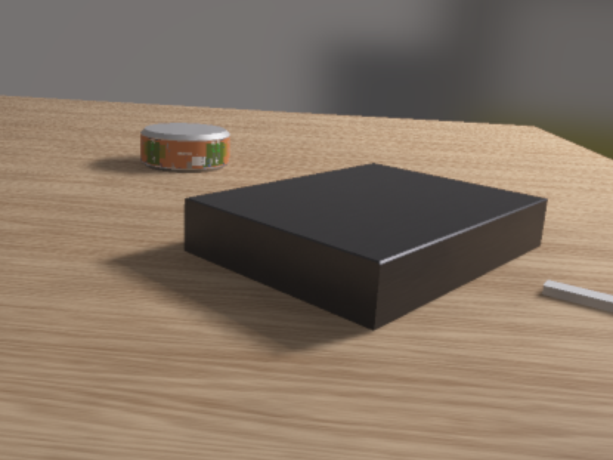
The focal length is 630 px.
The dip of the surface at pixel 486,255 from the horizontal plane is 90 deg.
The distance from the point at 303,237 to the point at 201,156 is 29 centimetres.
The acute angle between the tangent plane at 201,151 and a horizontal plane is 90 deg.
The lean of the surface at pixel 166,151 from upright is 0 deg.
